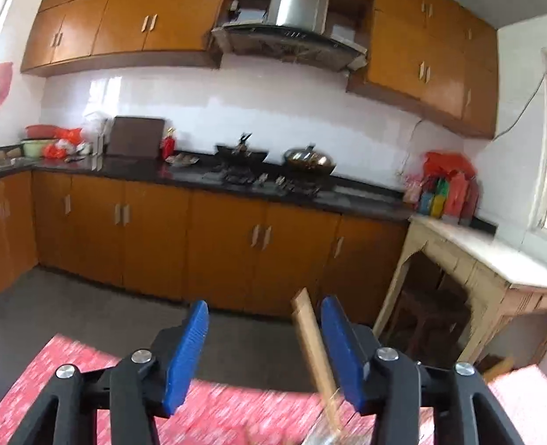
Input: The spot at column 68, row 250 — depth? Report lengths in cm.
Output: 134 cm.
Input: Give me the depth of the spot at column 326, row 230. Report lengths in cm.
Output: 136 cm.
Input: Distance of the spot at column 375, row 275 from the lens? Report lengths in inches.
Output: 57 in.
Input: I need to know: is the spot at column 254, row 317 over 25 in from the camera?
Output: Yes.
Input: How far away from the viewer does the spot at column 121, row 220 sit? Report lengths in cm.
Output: 130 cm.
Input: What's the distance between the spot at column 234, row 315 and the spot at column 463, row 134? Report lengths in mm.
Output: 2150 mm.
